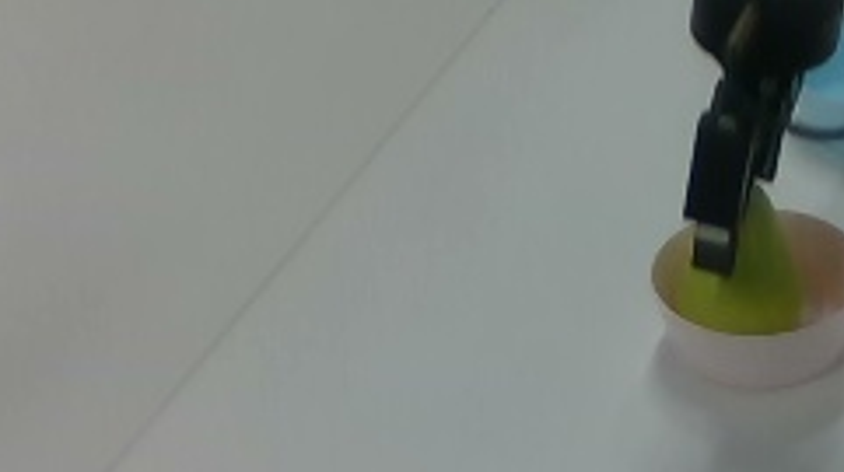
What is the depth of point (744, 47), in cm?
101.4
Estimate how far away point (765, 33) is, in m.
1.01
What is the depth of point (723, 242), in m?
1.06
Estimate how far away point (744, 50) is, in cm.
101.5
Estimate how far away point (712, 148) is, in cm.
101.5
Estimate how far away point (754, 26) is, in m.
1.01
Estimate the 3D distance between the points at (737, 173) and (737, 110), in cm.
3.4
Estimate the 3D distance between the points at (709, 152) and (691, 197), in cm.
2.7
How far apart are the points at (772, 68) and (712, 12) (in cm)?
3.9
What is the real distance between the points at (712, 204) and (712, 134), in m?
0.05
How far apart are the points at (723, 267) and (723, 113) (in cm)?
8.6
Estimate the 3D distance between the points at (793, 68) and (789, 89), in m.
0.05
